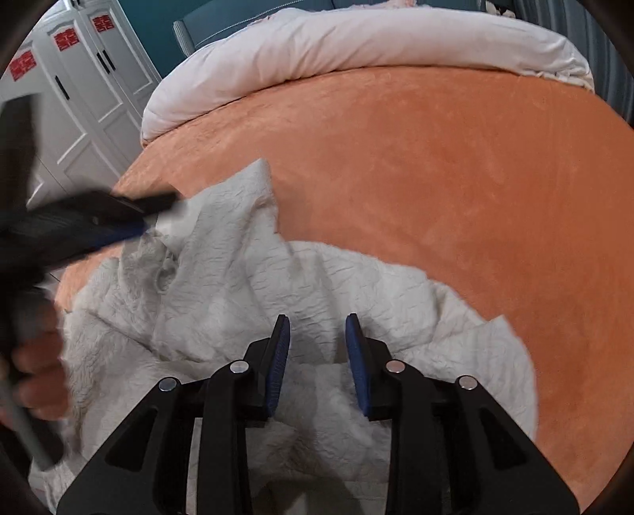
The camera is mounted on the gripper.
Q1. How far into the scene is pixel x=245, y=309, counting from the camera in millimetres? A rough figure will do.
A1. 138 millimetres

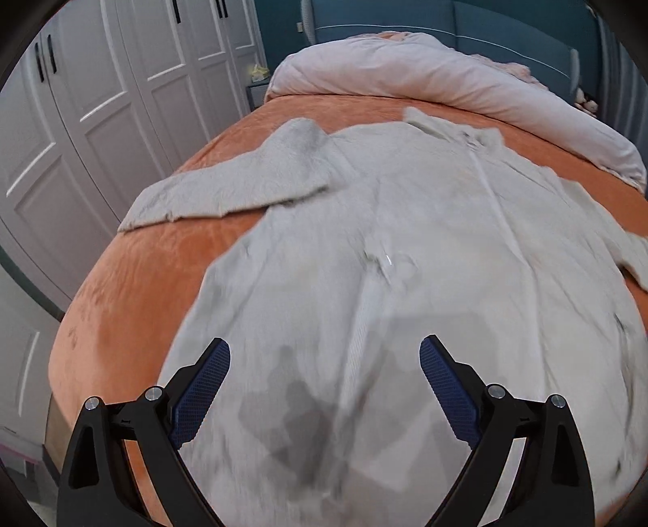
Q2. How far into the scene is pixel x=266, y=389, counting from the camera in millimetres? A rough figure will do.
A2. 144 millimetres

